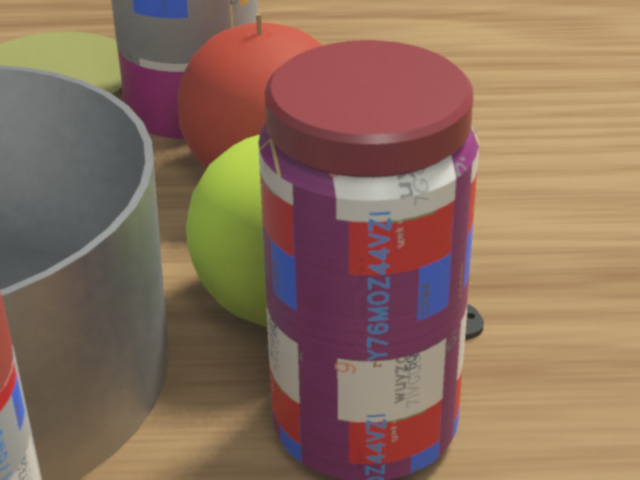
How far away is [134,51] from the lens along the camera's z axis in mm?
616

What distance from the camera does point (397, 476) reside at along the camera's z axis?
0.432 metres

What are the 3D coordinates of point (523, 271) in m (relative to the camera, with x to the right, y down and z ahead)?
(0.091, 0.014, 0.539)

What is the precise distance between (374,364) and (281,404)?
0.051 m

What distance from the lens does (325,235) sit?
1.217ft

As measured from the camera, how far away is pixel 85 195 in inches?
20.55

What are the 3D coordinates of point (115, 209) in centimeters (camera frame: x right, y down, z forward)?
(-8.7, -1.3, 51.2)

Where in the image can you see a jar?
(367, 254)

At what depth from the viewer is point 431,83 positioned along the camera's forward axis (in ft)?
1.235

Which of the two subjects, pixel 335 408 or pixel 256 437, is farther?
pixel 256 437

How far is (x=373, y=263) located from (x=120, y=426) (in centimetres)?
13.4

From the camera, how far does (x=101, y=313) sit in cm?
41.3

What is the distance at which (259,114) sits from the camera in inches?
21.52

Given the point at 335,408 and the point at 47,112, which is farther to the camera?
the point at 47,112

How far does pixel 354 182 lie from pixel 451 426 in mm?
122

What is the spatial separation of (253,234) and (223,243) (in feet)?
0.045

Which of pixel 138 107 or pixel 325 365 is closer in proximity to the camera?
pixel 325 365

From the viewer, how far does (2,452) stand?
319mm
